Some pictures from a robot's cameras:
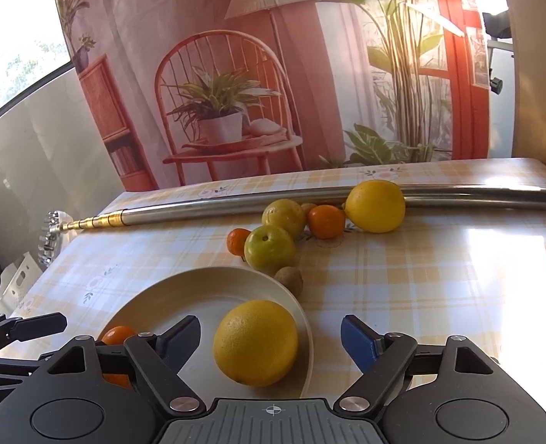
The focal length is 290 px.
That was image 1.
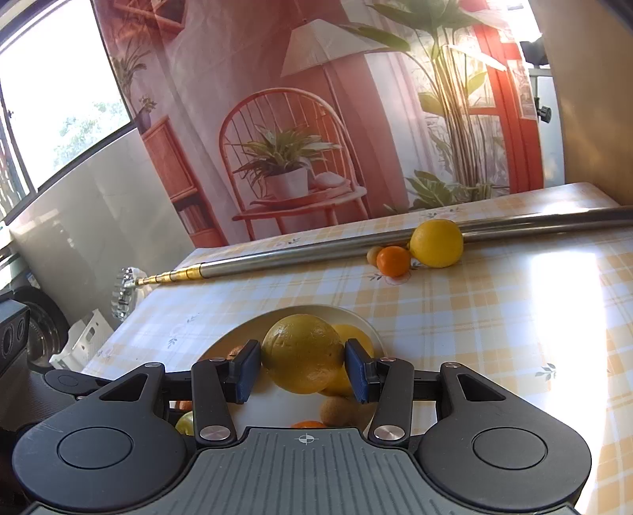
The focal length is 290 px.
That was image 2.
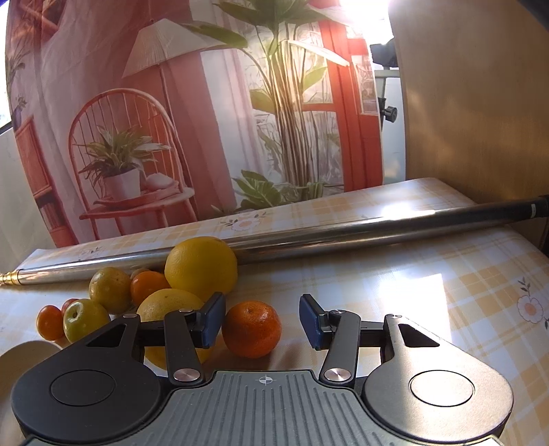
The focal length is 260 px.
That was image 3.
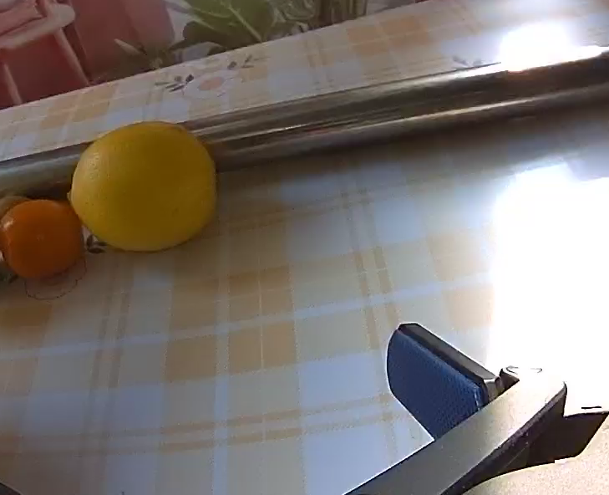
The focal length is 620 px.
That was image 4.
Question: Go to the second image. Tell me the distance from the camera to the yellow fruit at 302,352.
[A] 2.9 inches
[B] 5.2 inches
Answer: [B]

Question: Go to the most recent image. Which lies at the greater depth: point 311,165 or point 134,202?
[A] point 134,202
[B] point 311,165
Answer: [B]

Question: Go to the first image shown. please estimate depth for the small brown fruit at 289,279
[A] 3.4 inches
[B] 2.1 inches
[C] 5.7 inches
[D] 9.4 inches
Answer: [D]

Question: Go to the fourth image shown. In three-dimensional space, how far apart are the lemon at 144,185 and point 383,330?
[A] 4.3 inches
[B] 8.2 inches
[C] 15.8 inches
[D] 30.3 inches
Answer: [A]

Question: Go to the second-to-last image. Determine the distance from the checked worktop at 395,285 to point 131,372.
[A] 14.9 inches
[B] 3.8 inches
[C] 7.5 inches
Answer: [C]

